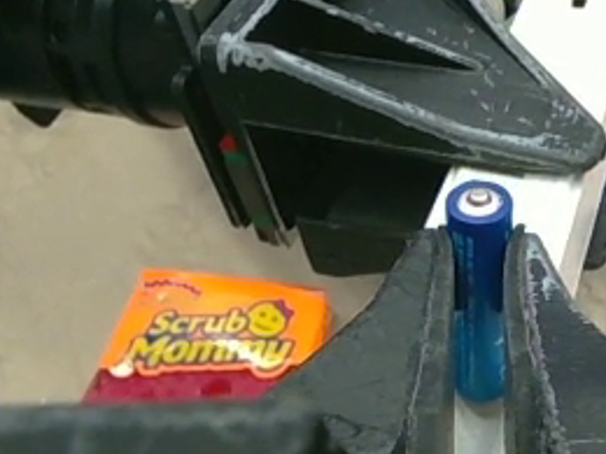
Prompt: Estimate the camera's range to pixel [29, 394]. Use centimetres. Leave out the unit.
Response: 54

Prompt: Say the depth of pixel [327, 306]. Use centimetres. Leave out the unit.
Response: 51

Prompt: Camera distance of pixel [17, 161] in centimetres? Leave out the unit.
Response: 66

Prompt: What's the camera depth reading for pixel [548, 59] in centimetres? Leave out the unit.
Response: 21

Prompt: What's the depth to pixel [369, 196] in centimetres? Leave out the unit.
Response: 22

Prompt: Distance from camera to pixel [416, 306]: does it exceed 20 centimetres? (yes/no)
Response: No.

